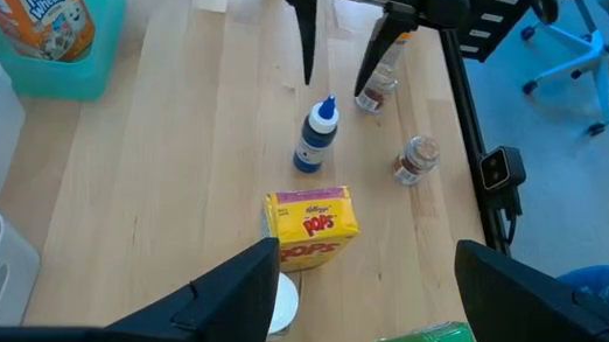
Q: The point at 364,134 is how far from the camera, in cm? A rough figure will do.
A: Approximately 48 cm.
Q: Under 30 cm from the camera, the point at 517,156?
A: No.
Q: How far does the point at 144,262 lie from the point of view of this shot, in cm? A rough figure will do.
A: Approximately 37 cm.
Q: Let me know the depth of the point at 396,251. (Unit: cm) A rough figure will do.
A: Approximately 42 cm.
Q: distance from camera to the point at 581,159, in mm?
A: Approximately 1665 mm.
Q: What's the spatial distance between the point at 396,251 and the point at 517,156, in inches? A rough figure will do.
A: Approximately 8 in.
